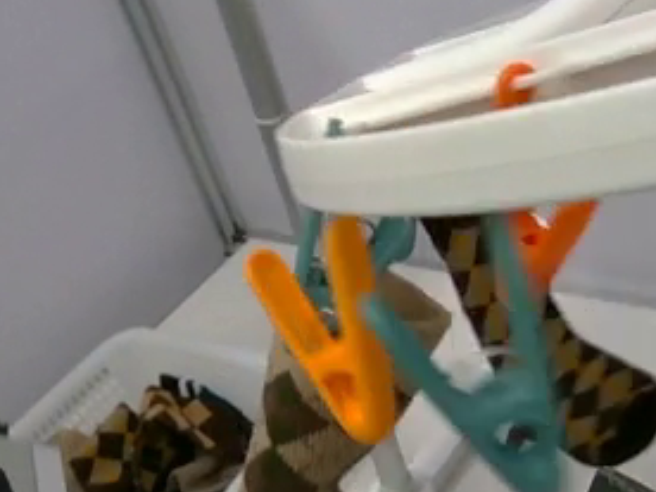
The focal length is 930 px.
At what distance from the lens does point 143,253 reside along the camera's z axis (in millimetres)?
1173

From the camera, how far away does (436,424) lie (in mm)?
837

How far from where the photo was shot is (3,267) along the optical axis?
102.3 centimetres

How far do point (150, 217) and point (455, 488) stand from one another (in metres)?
0.574

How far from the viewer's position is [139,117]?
1.140m

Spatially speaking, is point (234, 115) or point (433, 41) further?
point (234, 115)

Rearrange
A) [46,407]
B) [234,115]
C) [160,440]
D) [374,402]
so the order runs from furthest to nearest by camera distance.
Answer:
1. [234,115]
2. [46,407]
3. [160,440]
4. [374,402]

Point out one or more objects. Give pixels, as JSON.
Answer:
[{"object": "hanger", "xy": [367, 383]}]

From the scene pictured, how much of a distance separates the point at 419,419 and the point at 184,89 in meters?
0.536

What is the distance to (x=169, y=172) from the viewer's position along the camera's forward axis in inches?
46.73

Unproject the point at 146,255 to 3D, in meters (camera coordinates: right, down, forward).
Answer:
(-0.228, 0.013, 1.176)

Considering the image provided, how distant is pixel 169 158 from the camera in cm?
118.4

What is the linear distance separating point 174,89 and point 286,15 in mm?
220

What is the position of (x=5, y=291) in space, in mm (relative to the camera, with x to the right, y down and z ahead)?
(-357, 51, 1028)

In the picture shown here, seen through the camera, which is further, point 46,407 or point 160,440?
point 46,407

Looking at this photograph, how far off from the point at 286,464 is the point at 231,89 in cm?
84.5

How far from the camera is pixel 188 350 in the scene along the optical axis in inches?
34.16

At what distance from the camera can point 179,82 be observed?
3.797 ft
